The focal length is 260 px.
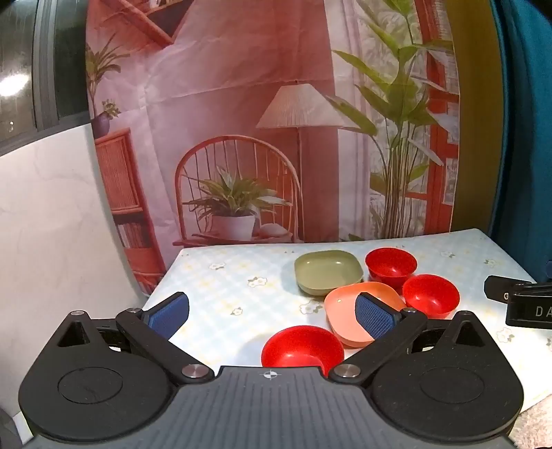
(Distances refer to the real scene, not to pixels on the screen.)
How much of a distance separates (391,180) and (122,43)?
899mm

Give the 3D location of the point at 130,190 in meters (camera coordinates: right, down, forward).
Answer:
(-0.461, -0.134, 0.760)

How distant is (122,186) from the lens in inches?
29.73

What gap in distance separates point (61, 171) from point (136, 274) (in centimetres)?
51.5

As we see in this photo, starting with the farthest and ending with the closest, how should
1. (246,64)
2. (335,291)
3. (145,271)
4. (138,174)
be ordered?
1. (145,271)
2. (138,174)
3. (246,64)
4. (335,291)

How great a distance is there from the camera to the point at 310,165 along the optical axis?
25.90 inches

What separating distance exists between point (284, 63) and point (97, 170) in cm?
80.6

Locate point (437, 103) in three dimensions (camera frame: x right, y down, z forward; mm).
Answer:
(438, -333, 509)

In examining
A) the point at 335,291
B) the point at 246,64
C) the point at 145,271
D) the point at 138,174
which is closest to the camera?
the point at 335,291

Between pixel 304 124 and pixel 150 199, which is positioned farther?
pixel 150 199

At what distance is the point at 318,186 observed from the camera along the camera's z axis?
68.3 centimetres

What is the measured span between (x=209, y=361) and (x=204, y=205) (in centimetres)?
49.5

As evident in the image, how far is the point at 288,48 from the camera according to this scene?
1.698ft

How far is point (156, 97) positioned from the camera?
61.1 centimetres

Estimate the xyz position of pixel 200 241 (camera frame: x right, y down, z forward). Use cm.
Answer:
(-22.6, 3.5, 82.5)

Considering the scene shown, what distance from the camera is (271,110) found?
1.976 ft

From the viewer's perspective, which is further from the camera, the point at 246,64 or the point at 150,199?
the point at 150,199

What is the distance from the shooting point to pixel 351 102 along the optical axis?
563mm

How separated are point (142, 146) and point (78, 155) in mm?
354

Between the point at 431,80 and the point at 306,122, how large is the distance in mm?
368

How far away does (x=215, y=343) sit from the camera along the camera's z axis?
40.2 cm

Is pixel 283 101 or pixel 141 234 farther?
pixel 141 234

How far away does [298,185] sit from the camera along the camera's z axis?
2.265ft
